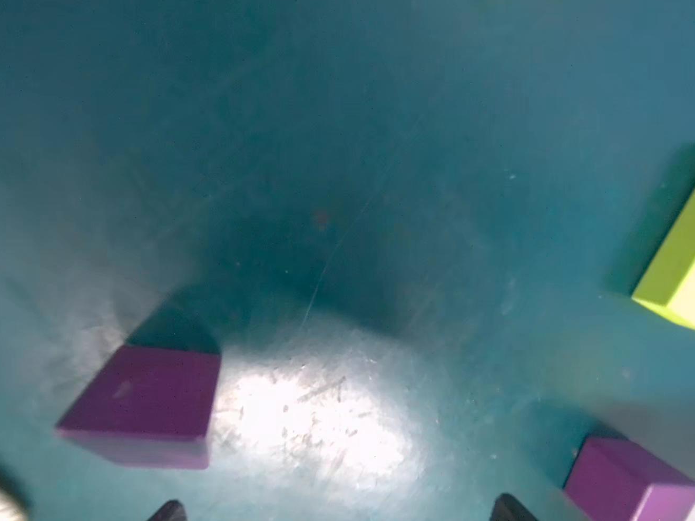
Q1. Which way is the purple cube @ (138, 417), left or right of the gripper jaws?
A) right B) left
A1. B

